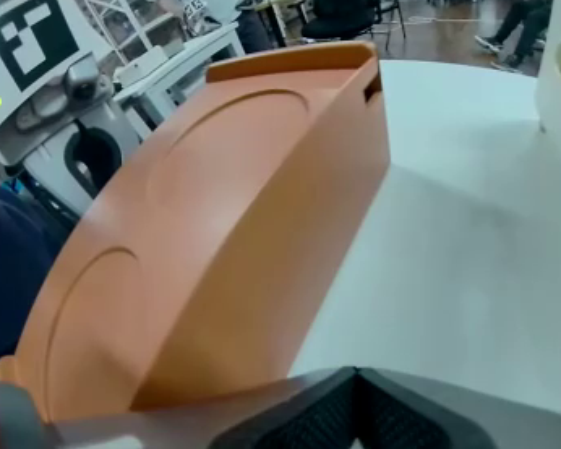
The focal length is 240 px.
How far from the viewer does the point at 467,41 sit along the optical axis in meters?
1.709

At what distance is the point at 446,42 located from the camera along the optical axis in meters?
1.803

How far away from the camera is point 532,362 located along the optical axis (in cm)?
7.5

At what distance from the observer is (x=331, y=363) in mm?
135

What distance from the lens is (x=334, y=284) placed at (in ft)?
0.532

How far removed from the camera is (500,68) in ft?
4.174
